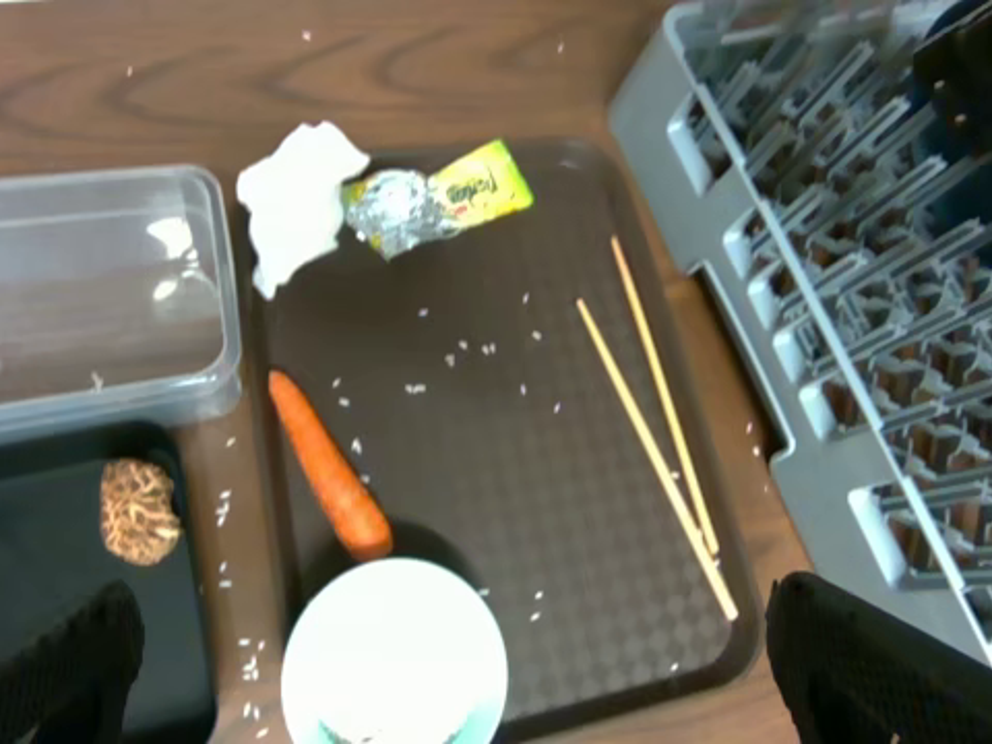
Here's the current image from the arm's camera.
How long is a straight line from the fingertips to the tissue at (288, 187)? About 0.415 m straight-line.
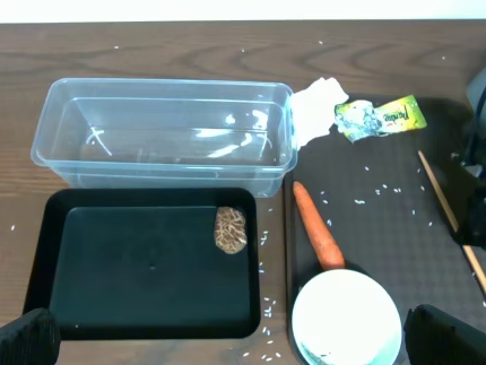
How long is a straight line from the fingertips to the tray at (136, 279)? About 0.399 m straight-line.
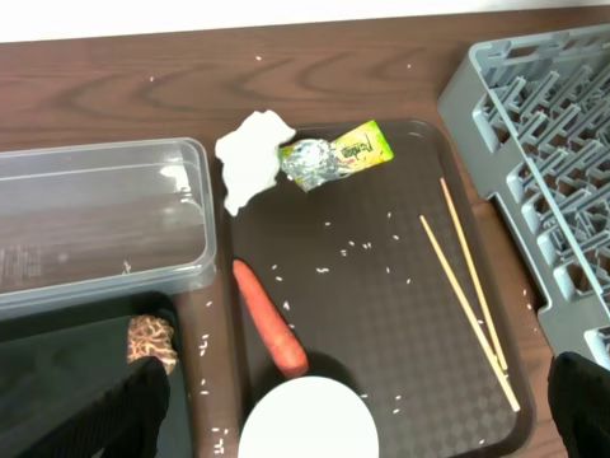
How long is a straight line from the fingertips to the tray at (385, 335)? About 0.363 m straight-line.
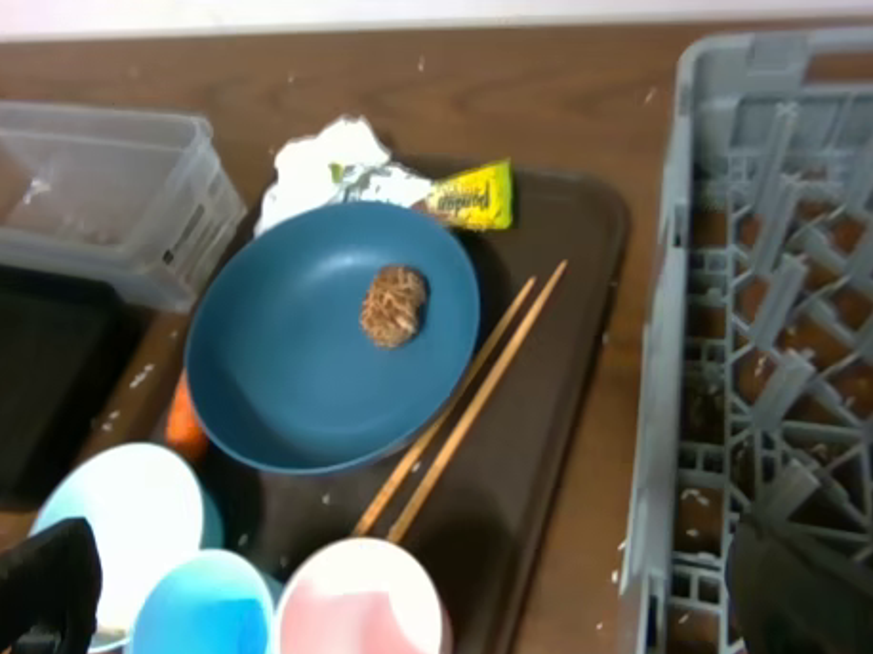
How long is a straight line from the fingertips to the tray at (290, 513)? About 0.318 m straight-line.
